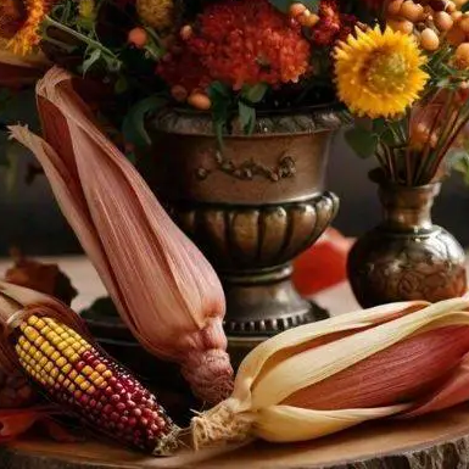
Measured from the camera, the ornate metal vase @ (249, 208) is 5 feet away.
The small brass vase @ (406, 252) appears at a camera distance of 5 feet.
